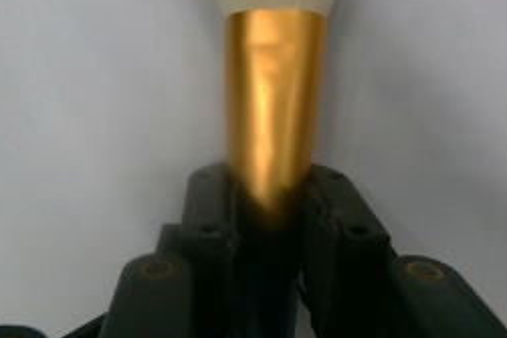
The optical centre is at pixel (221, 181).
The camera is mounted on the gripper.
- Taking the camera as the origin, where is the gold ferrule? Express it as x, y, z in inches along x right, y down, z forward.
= (0.4, -1.0, 3.2)
